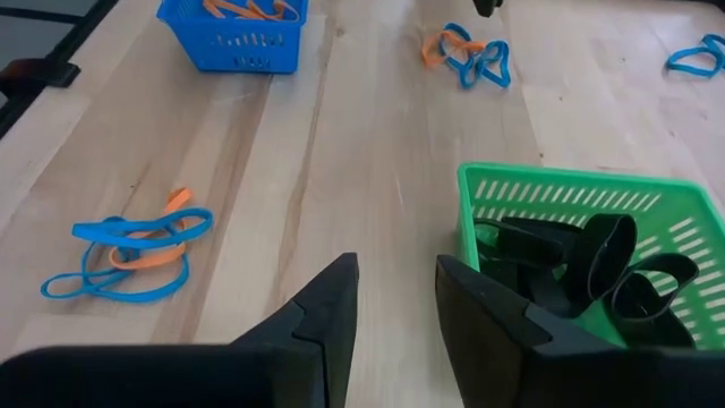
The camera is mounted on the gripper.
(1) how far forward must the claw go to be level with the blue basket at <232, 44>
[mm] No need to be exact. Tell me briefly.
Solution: 231 mm more.
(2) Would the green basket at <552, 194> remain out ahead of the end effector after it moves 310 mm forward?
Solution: no
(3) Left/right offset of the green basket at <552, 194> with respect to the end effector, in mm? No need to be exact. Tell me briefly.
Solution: 107 mm to the right, more or less.
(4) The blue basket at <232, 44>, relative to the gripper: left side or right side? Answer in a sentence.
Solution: The answer is left.
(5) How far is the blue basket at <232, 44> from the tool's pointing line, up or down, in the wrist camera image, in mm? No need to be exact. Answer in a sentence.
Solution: Shift 74 mm up to line up.
